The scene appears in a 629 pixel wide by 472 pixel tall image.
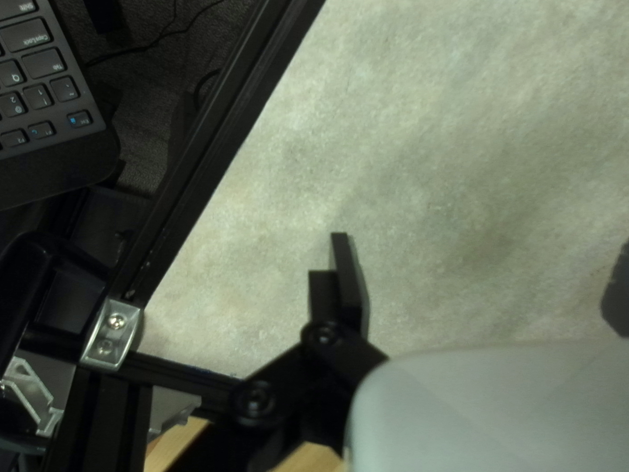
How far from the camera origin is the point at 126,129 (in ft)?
3.458

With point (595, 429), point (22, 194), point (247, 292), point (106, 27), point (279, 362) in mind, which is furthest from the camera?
point (106, 27)

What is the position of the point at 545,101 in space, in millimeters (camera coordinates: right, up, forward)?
(109, 64, 226)

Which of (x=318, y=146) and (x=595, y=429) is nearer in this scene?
(x=595, y=429)

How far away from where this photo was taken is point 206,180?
20.9cm

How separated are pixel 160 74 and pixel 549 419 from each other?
107.4cm

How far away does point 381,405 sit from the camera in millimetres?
74

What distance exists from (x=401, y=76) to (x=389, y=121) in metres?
0.020

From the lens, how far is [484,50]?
0.205m

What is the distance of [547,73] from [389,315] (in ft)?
0.494

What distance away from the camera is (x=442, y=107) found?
21.5cm

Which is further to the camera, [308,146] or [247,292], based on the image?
[247,292]

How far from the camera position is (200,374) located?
0.266 meters

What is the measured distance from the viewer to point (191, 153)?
0.202m

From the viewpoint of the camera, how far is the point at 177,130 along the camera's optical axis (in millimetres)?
1039

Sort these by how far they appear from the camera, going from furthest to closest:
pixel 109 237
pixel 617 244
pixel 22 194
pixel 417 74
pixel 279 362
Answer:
pixel 109 237, pixel 22 194, pixel 617 244, pixel 417 74, pixel 279 362

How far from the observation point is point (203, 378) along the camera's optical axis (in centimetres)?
26.5

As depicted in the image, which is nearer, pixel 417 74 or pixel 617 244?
pixel 417 74

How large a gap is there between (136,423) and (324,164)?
153mm

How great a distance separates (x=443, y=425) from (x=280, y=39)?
0.158 m

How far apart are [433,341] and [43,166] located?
31.2cm

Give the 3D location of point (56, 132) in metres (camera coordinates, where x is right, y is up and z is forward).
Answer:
(-0.188, 0.075, 0.330)

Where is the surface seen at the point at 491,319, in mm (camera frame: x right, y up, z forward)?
(113, -53, 305)
